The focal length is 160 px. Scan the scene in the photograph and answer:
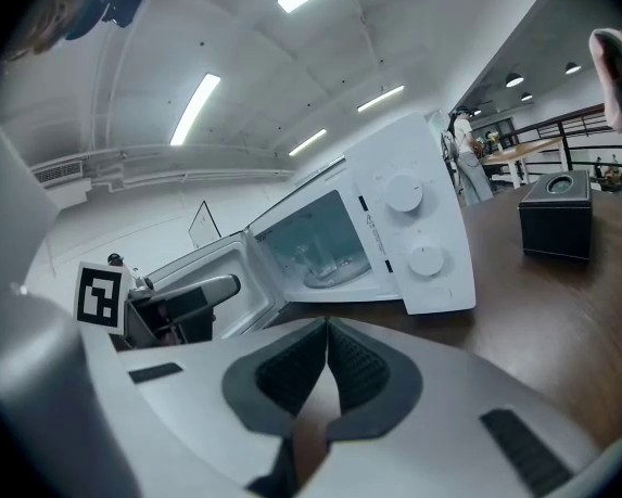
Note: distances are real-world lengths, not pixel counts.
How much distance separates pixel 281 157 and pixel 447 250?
593.2 centimetres

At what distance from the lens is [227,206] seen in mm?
3707

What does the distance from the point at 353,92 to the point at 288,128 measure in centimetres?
219.2

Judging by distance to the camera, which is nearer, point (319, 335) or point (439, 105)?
point (319, 335)

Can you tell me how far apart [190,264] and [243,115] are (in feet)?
14.210

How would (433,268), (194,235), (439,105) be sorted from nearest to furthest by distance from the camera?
(433,268), (194,235), (439,105)

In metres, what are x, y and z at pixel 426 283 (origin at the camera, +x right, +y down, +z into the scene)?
(0.143, 0.046, 0.176)

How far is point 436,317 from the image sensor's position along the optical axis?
0.620 ft

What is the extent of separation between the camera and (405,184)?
0.439ft

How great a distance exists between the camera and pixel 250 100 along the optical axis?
2.667 metres

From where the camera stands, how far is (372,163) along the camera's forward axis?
0.157m

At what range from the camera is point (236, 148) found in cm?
357.5

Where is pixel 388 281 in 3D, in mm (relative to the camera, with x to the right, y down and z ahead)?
(124, 54, 247)

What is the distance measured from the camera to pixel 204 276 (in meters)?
0.348

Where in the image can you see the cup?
(322, 253)

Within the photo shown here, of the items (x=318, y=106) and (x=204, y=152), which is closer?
(x=204, y=152)

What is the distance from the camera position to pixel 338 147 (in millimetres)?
4648

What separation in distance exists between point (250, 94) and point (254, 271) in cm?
401.1
